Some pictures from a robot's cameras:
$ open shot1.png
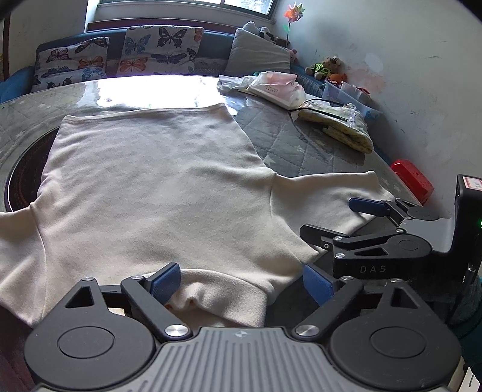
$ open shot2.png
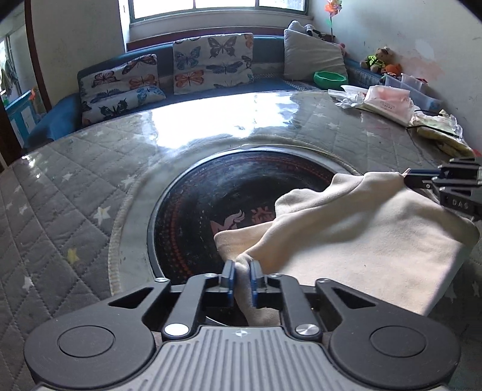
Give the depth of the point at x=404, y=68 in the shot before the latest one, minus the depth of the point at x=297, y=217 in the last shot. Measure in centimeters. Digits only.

87.2

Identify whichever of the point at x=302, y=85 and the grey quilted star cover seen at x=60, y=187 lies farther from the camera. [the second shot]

point at x=302, y=85

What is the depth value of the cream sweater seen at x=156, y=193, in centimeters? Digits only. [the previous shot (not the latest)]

21.6

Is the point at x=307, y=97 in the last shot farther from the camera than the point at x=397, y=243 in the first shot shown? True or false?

True

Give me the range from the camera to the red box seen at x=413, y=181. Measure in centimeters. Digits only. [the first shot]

100.5

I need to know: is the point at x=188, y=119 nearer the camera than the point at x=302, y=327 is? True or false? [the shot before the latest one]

False

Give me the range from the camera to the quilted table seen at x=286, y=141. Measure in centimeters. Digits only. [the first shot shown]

36.4

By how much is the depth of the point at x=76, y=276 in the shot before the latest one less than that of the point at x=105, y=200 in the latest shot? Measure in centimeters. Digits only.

10.2

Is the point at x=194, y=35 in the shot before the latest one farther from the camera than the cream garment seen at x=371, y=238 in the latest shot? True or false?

True

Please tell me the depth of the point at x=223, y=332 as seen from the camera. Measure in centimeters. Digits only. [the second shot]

5.9

